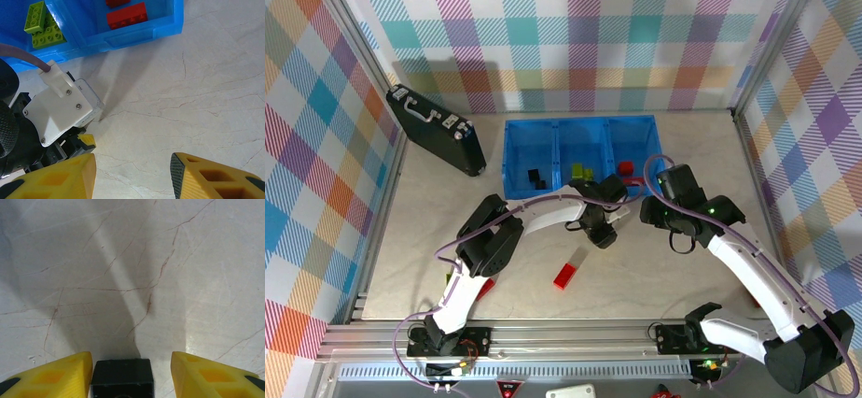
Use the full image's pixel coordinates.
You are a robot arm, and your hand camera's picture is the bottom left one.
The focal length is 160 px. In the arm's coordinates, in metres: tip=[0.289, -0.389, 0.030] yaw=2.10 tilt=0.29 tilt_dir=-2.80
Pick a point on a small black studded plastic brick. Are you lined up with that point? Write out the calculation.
Small black studded plastic brick: pixel (122, 377)
Spot straight below the gripper: (131, 360)
Gap right in the picture ≈ -0.005 m
Gap up in the picture ≈ -0.001 m
Picture right, in the arm's axes = (cos(yaw), sin(yaw)) = (cos(2.10), sin(2.10)) = (-0.505, 0.863)
Picture up, in the arm's axes = (-sin(yaw), cos(yaw)) = (-0.863, -0.505)
Move = gap right × picture right + gap up × picture up = -0.005 × (-0.505, 0.863) + (-0.001) × (-0.863, -0.505) = (0.003, -0.004) m
Goal = tip + move = (0.289, -0.389) + (0.003, -0.004) = (0.292, -0.393) m
Length of the move = √(0.003² + (-0.004)²) = 0.005 m
Lined up (within 0.02 m)? 0.005 < 0.02, so yes
